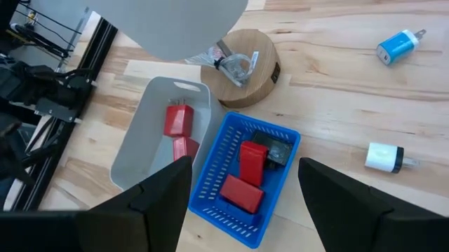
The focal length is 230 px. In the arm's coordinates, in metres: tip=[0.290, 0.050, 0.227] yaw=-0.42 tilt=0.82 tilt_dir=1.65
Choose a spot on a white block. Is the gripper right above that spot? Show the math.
White block: pixel (385, 157)
Where the gripper would land: (312, 191)
Error right in the image ≈ 0.088 m
Error up in the image ≈ 0.035 m
Image right, in the arm's axes = (cos(yaw), sin(yaw)) = (cos(-0.42), sin(-0.42)) = (0.913, -0.408)
Image up, in the arm's axes = (-sin(yaw), cos(yaw)) = (0.408, 0.913)
Move = error right × image right + error up × image up = 0.088 × (0.913, -0.408) + 0.035 × (0.408, 0.913) = (0.095, -0.004) m
Target = tip + move = (0.290, 0.050) + (0.095, -0.004) = (0.385, 0.046) m
Distance to move = √(0.095² + (-0.004)²) = 0.095 m
Lined up (within 0.02 m)? 0.095 ≥ 0.02, so no
